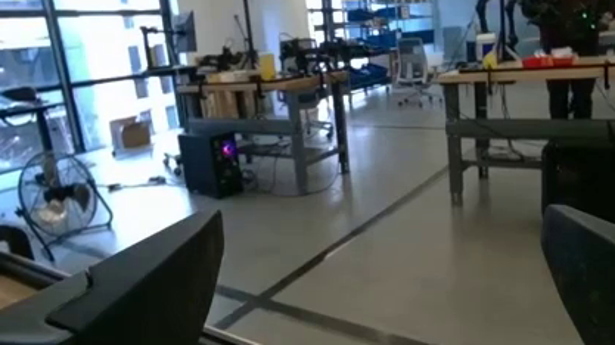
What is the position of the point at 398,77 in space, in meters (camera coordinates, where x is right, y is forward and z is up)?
(1.107, 5.676, 1.146)

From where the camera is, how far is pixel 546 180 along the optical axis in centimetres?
257.8

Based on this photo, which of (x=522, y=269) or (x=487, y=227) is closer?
(x=522, y=269)

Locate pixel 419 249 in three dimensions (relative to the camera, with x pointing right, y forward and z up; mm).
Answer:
(626, 2644, -427)

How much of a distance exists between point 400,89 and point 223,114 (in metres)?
2.66

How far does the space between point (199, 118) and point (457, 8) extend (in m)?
3.21

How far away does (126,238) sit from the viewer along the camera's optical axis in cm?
324.2

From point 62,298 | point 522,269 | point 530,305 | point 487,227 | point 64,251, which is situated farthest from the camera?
point 64,251

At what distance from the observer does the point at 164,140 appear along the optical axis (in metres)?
5.72

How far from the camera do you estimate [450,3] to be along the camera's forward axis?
5.38 m

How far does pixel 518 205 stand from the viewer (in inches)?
118.11

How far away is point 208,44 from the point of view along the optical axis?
18.298 feet

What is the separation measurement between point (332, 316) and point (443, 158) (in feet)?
7.98

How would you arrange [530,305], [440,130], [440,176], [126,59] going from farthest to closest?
1. [126,59]
2. [440,130]
3. [440,176]
4. [530,305]

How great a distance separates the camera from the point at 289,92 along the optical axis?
12.151ft

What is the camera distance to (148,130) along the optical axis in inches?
220.05

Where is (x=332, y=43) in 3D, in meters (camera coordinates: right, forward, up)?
(0.230, 4.219, 1.146)

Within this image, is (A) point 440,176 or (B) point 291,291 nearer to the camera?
(B) point 291,291

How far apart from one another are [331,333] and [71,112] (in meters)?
4.44

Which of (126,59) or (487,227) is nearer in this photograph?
(487,227)

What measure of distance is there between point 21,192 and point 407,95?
14.381ft

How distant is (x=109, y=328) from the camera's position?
0.07 m

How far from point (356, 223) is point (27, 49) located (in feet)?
13.44
